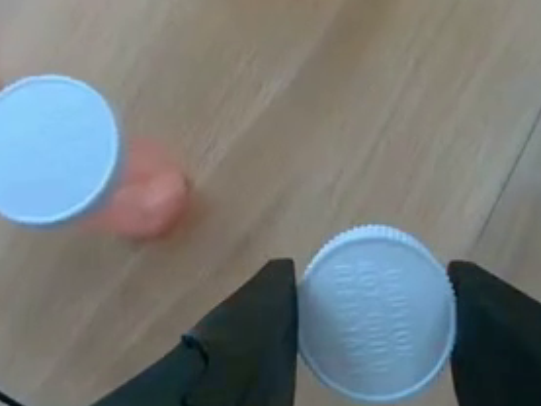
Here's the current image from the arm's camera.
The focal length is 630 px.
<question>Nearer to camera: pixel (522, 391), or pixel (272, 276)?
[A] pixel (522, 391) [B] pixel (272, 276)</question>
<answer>A</answer>
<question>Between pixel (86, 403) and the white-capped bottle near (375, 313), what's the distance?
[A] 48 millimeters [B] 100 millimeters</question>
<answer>B</answer>
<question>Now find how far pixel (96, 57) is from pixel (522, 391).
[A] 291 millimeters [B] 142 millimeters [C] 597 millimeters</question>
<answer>B</answer>
